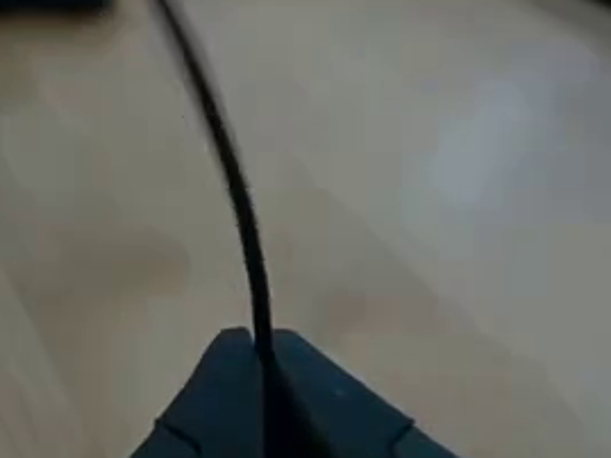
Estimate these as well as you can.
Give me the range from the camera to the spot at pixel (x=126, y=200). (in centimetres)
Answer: 19.3
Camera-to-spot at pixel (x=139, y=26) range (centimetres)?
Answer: 24.5
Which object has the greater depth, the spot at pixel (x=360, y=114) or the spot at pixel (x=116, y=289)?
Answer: spot at pixel (x=360, y=114)
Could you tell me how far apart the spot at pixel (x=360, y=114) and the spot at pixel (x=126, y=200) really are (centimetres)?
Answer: 7.1
